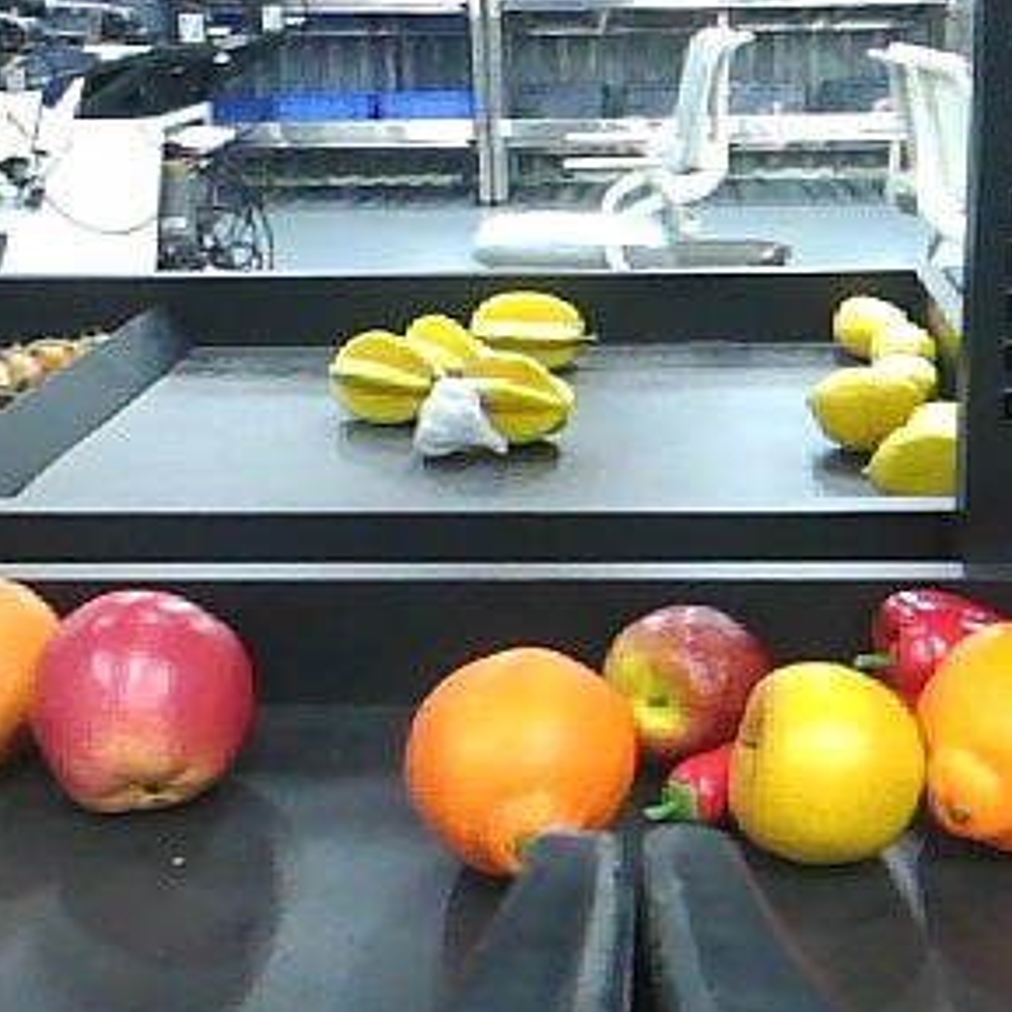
* **the darker red apple seen at (148, 677) width across:** 9.1 centimeters.
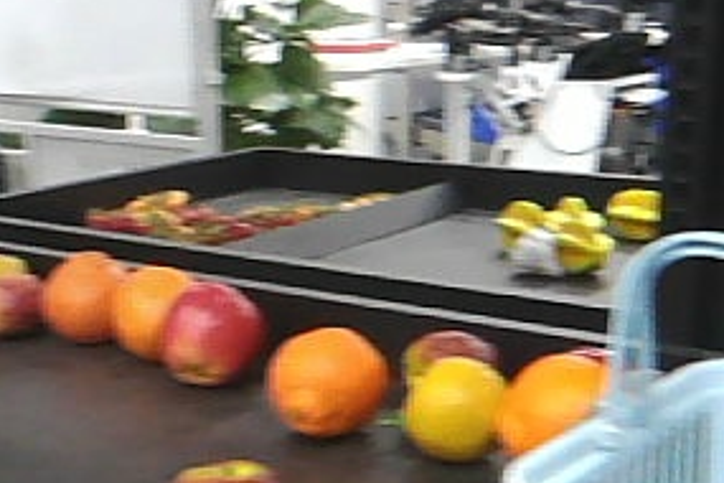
* **the yellow fruit seen at (448, 415) width across:** 6.6 centimeters.
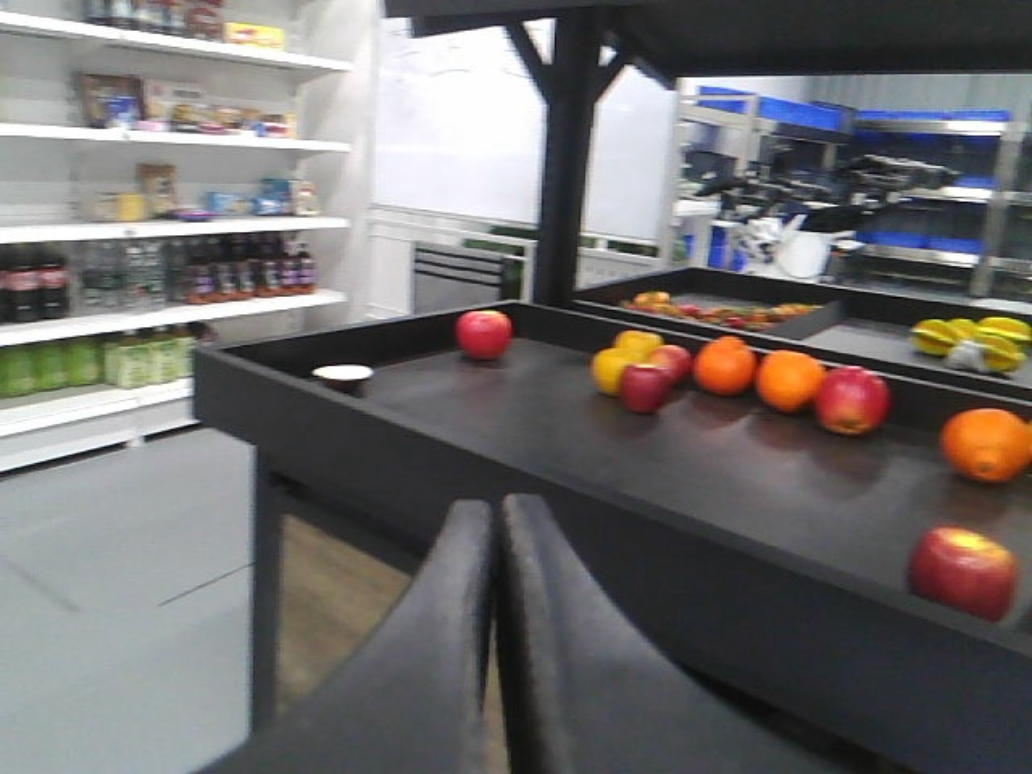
* **the apple seen at (481, 329) width across:** 9.7 centimeters.
